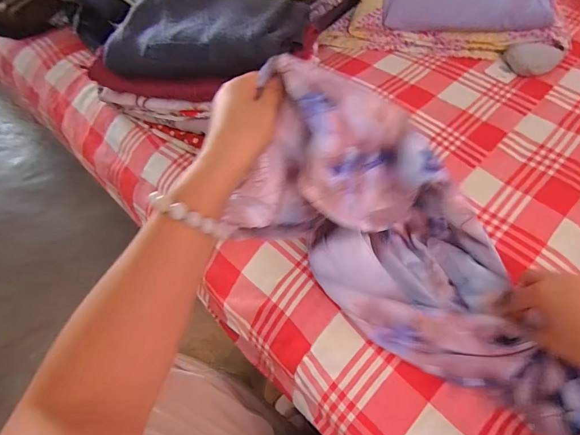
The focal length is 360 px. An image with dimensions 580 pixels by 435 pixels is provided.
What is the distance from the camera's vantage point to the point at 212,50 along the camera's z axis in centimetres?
51.4

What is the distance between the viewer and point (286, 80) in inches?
13.29

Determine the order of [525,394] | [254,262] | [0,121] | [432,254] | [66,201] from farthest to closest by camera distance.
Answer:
[0,121] > [66,201] > [254,262] > [432,254] > [525,394]

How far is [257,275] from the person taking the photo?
46.8cm

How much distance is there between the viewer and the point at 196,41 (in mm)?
521

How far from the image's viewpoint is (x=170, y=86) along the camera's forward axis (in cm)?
57.5

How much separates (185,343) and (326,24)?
0.764m

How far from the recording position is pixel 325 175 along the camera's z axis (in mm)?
328

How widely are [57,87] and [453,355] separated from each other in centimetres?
91.0

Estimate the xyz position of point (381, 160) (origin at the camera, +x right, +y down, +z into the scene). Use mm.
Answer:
(95, -57, 363)

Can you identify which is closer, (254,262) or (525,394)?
(525,394)

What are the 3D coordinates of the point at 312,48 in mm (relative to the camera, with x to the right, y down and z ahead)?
(42, -289, 633)

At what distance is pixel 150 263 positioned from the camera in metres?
0.289

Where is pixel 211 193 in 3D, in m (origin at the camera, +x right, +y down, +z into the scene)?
(-0.064, -0.019, 0.304)

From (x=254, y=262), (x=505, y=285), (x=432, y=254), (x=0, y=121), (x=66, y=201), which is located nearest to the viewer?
(x=505, y=285)

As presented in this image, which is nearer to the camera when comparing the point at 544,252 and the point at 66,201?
the point at 544,252

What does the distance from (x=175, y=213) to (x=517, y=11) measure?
27.95 inches

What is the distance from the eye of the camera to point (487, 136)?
0.548 meters

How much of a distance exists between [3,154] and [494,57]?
1747 millimetres

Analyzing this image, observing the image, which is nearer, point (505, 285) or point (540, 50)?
point (505, 285)

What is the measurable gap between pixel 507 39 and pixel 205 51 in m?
0.542

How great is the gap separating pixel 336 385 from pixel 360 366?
0.110ft

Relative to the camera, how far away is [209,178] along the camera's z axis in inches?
12.05
